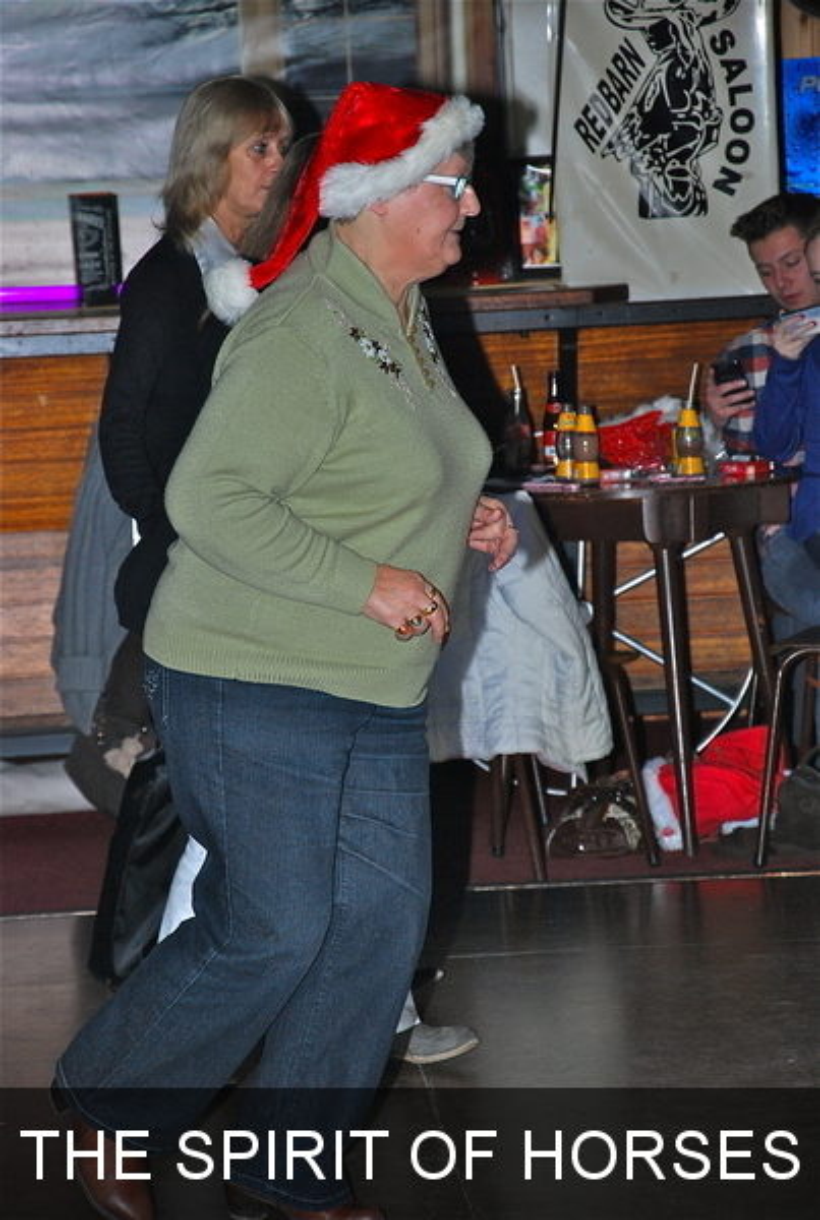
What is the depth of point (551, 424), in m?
11.03
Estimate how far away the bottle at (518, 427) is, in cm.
1085.0
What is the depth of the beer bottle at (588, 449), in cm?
1078.0
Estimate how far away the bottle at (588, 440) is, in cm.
1078.0
